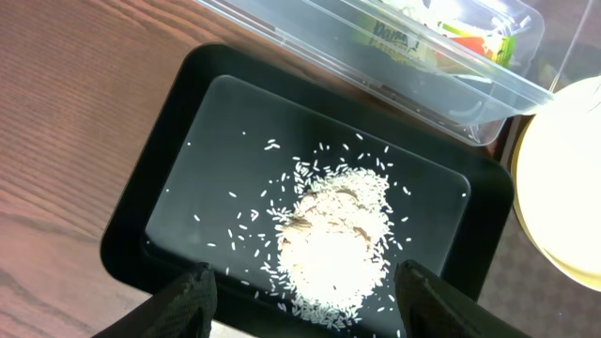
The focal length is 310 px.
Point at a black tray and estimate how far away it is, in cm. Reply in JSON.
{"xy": [217, 141], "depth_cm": 25.9}
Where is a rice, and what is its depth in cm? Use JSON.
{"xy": [329, 245], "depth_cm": 25.6}
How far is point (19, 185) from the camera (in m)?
0.251
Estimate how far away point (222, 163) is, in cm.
25.8
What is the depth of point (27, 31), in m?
0.260
